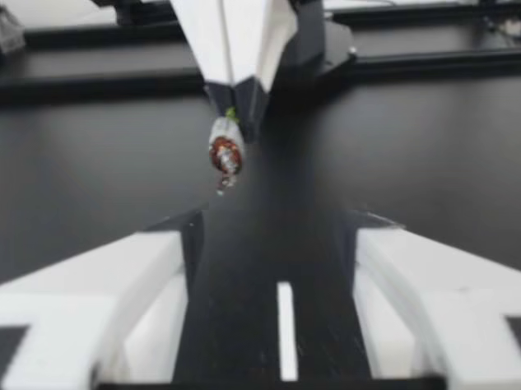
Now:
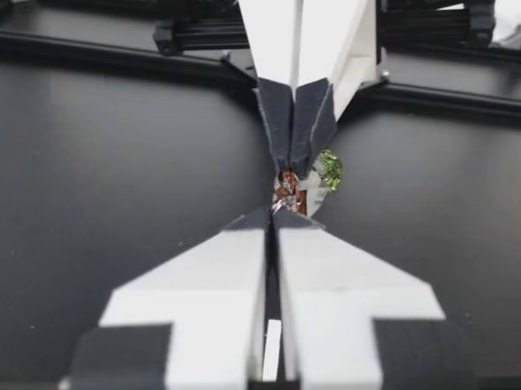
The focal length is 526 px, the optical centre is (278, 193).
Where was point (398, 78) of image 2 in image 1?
[368, 52]
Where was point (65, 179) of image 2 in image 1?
[80, 200]
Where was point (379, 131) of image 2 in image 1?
[357, 104]
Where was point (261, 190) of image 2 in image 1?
[257, 177]
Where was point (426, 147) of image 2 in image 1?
[404, 110]
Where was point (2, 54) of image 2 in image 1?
[4, 102]
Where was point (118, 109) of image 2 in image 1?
[117, 131]
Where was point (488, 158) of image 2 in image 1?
[463, 109]
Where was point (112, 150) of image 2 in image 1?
[117, 168]
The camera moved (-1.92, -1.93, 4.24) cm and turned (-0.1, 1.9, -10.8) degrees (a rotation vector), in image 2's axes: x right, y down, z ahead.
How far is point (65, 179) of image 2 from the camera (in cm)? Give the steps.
Same point in image 1: (80, 200)
Lens distortion: small
With the camera's turn undone = (80, 200) rotated by (0.1, -1.9, 10.8) degrees = (62, 160)
Shift in y = 160 - 179 = -19 px
Pixels from centre = 160 - 193 = -33 px
Depth = (focal length * move down - pixels from centre * move ahead) / shift = (526 * (-1.93) - (-33) * 4.24) / (-19) = (-1015.18 - (-139.92)) / (-19) = -875.26 / (-19) = 46.1 cm
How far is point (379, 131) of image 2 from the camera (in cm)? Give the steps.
Same point in image 1: (357, 104)
Lens distortion: small
With the camera's turn undone = (357, 104) rotated by (0.1, -1.9, 10.8) degrees = (355, 118)
Shift in x = 355 - 379 = -24 px
Pixels from centre = 355 - 278 = 77 px
Depth = (focal length * move right - pixels from centre * move ahead) / shift = (526 * (-1.92) - 77 * 4.24) / (-24) = (-1009.92 - 326.48) / (-24) = -1336.4 / (-24) = 55.7 cm
